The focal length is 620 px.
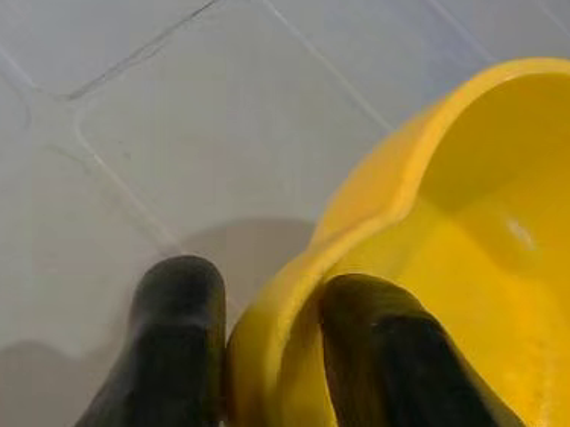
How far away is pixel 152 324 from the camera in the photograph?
7.6cm

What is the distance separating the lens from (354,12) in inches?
10.80

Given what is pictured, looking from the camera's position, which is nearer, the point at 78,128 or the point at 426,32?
the point at 78,128

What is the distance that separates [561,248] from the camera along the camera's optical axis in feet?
0.575

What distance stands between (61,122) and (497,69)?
107 millimetres

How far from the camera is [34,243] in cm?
14.0

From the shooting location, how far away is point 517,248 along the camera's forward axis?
0.575 ft

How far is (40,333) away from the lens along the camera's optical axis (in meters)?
0.129

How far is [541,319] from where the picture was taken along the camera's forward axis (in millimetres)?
178

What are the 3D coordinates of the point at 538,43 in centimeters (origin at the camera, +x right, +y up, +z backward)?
(14.0, 9.4, -36.3)

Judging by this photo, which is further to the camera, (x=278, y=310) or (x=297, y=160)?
(x=297, y=160)

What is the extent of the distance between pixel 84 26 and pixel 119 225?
7.0 cm

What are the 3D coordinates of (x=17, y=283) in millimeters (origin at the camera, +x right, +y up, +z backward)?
(-60, -16, -133)

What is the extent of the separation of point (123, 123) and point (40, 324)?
6.6cm

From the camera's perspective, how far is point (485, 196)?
168mm

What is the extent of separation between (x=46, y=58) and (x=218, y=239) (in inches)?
2.78

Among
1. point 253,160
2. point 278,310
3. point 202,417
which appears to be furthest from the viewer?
point 253,160

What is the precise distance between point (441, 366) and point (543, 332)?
0.119 metres

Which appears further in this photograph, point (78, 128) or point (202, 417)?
point (78, 128)

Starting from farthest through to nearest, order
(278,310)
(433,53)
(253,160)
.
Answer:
1. (433,53)
2. (253,160)
3. (278,310)

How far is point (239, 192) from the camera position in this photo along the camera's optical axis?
0.597 ft

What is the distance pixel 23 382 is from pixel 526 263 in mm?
134

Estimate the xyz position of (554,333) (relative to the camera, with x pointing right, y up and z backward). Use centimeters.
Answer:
(7.4, -3.4, -17.7)
